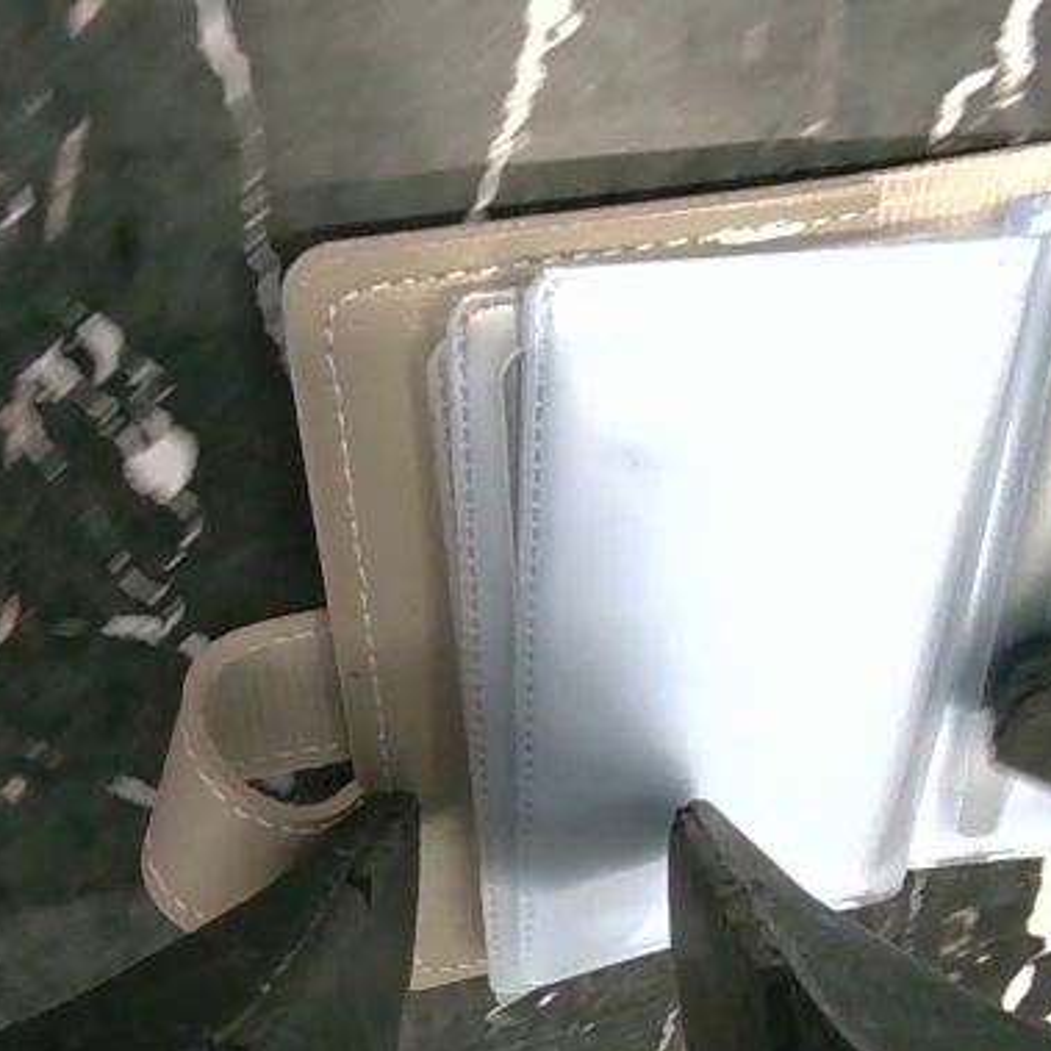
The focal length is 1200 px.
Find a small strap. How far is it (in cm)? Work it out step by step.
Pixel: (262, 722)
Opposite edges: (163, 787), (348, 751)
Apparent span = √((348 - 163)² + (787 - 751)²) = 188 px
Physical span ≈ 2.2 cm
Depth = focal length · physical span / apparent span = 1200 · 2.2 / 188 = 14.0 cm
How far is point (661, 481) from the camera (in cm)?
12.2
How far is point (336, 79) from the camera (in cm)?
10.3
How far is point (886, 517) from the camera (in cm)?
13.3
